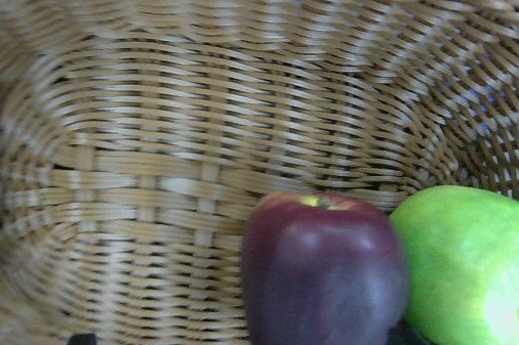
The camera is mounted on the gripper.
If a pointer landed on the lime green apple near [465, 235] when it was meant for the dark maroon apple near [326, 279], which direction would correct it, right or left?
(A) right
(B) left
B
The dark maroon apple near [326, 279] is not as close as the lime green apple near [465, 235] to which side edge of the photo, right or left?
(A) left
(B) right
B
